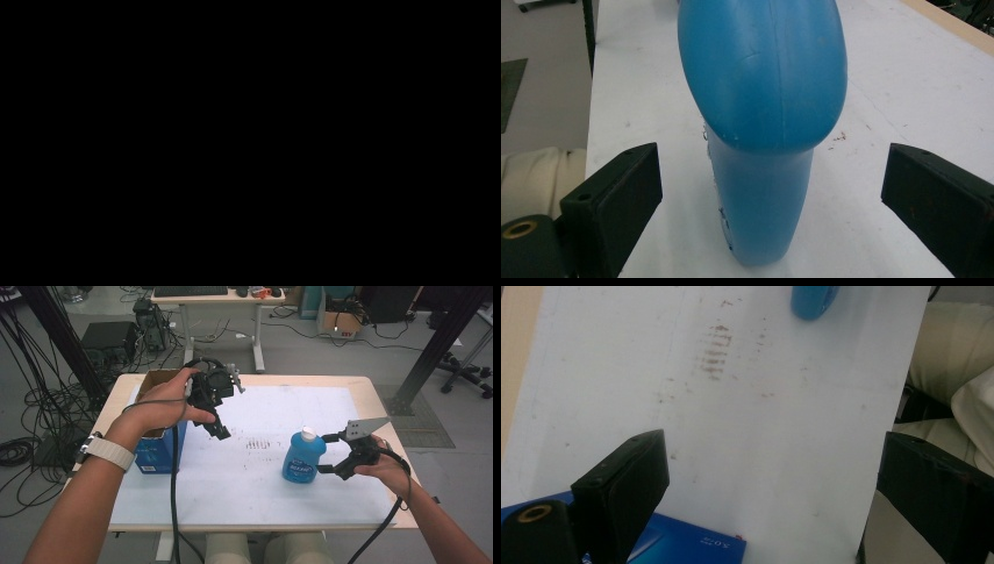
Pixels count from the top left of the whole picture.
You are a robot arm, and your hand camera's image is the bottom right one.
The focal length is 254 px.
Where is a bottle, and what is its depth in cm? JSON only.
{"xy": [813, 300], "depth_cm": 27.2}
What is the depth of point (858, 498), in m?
0.305
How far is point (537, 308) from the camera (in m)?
0.362
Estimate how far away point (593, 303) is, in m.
0.351
